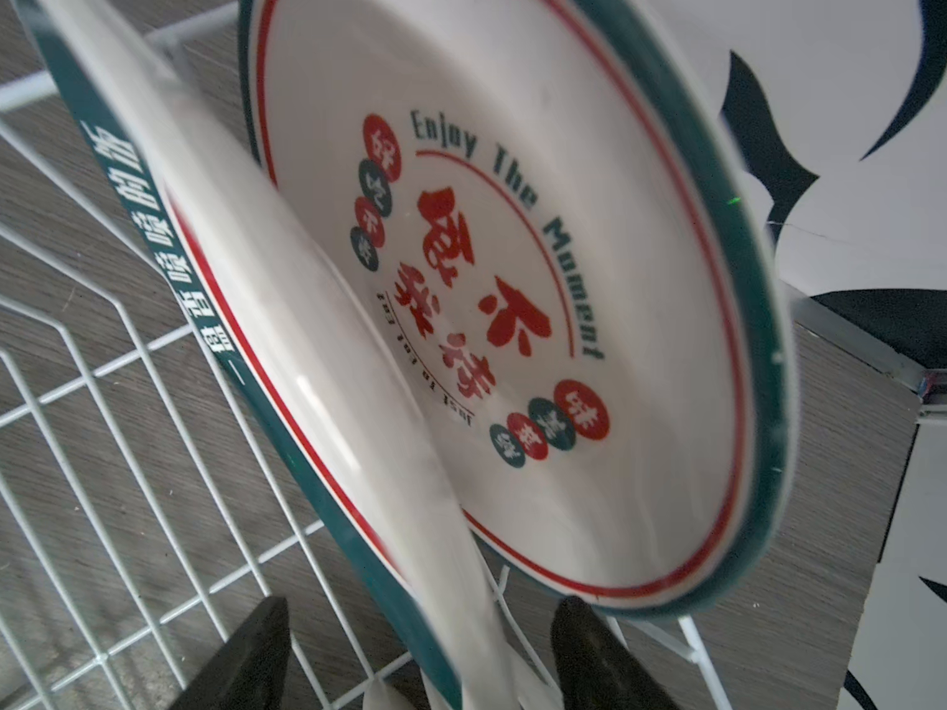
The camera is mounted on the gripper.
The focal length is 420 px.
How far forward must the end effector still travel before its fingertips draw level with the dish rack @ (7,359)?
12.4 cm
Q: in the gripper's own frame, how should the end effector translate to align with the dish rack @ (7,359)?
left by 21.0 cm and up by 0.3 cm
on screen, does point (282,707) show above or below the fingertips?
below
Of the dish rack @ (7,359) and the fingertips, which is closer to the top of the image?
the dish rack @ (7,359)
